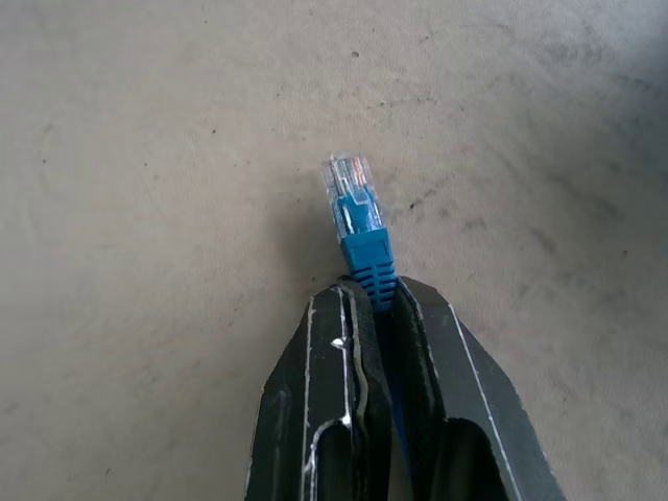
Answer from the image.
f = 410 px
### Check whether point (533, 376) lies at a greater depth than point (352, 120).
No

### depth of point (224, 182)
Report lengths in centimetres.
Around 11.7 centimetres

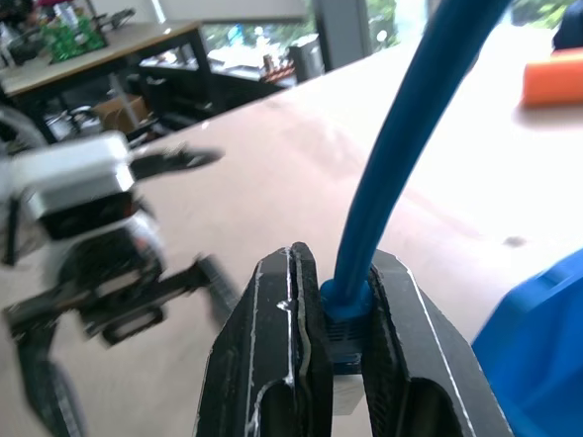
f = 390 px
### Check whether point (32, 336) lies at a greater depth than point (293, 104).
No

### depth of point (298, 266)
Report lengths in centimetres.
Around 8.0 centimetres

